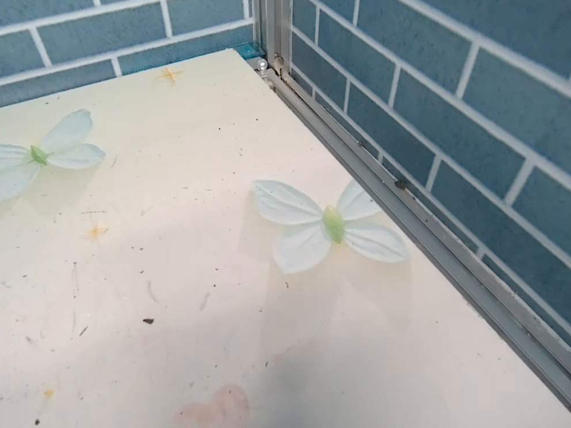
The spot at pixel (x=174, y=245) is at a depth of 25.3 cm.
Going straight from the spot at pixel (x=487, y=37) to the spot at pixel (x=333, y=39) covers 17.6 cm.
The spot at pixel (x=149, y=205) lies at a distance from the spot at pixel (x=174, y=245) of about 4.2 cm.
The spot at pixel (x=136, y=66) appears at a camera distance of 43.2 cm.
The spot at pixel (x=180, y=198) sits 28.2 cm from the camera.
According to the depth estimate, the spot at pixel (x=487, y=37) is 24.8 cm from the camera.
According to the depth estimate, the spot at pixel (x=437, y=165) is 31.8 cm from the camera.
